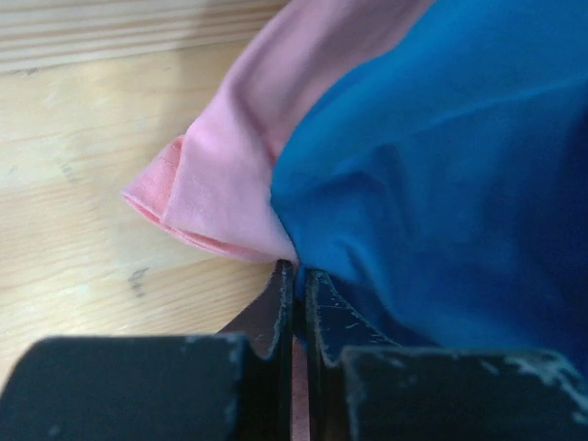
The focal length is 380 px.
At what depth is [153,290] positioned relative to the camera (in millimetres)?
138

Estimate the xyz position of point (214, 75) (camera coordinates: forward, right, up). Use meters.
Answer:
(0.139, -0.029, 0.053)

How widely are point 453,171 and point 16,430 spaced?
15.2 centimetres

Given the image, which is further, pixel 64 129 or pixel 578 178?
pixel 578 178

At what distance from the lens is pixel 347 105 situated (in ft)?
0.46

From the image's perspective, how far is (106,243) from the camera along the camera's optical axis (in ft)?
0.45

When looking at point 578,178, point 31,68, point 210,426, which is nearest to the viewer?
point 210,426

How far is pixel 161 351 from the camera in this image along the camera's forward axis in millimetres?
34

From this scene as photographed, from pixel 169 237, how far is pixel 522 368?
4.93 inches

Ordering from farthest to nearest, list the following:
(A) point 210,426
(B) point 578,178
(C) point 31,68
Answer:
(B) point 578,178
(C) point 31,68
(A) point 210,426

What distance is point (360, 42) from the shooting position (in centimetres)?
14.2

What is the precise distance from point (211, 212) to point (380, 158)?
66mm

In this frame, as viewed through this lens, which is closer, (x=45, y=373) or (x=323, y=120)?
(x=45, y=373)

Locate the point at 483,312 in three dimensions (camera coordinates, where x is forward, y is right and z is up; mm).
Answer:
(160, 81, -39)

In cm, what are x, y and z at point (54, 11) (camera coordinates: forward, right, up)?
(12.1, -7.6, 6.6)

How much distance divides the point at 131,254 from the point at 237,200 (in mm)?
43

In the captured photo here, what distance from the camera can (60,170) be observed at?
0.13m

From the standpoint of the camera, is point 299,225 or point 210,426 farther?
point 299,225

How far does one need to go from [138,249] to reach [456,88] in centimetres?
13.4

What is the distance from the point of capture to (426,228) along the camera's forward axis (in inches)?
5.97

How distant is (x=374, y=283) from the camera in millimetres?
148

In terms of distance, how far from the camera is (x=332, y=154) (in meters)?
0.14
